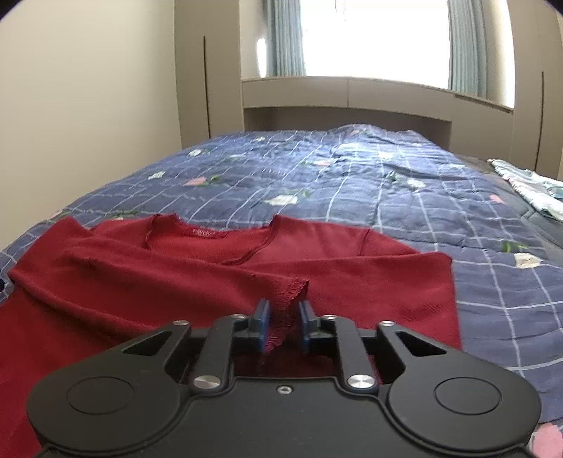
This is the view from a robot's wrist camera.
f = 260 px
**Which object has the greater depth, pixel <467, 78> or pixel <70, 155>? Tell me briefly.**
Pixel <467, 78>, it's more distant.

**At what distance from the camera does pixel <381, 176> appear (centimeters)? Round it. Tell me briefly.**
Close to 47 cm.

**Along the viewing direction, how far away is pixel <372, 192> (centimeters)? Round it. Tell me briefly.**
40 cm from the camera.

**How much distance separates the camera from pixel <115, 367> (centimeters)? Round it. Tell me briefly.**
Approximately 5 cm.

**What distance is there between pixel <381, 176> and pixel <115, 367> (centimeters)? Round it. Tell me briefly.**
About 51 cm, straight-line.

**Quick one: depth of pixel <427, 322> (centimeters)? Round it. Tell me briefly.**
Roughly 15 cm from the viewpoint.

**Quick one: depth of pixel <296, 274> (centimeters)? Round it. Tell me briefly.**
Somewhere near 21 cm.

